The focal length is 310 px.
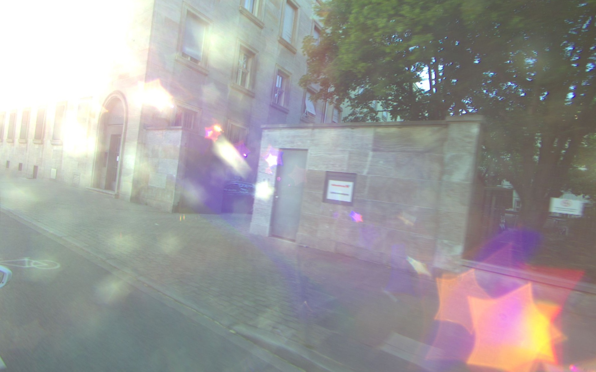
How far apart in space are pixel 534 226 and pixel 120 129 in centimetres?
1568

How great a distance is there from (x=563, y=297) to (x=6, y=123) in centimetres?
3485

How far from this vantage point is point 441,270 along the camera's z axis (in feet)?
19.4

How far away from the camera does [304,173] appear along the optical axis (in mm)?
8306

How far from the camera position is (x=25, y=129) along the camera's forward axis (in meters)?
21.5

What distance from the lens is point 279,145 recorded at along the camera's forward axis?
876 centimetres

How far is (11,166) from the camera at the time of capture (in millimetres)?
23137

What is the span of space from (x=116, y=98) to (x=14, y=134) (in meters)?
16.1

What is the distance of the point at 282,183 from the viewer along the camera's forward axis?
8.71m

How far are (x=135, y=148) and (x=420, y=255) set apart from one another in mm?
11616

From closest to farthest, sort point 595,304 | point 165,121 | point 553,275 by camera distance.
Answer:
point 595,304 < point 553,275 < point 165,121

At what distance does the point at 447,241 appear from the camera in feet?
19.3

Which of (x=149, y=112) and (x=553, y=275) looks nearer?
(x=553, y=275)

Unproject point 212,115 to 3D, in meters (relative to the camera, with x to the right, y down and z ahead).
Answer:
(-4.41, -3.85, 15.57)

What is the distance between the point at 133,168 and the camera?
1272 cm

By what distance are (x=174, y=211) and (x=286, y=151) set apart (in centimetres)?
550

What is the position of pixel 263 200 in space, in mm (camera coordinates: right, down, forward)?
(-1061, 183, 8982)

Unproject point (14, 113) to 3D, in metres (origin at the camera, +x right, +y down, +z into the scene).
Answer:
(-21.79, -5.91, 23.40)

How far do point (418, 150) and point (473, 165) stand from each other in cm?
116

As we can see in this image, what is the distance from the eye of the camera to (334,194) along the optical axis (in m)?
7.75

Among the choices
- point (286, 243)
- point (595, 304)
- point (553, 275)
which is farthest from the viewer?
point (286, 243)

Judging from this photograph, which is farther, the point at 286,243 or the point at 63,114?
the point at 63,114
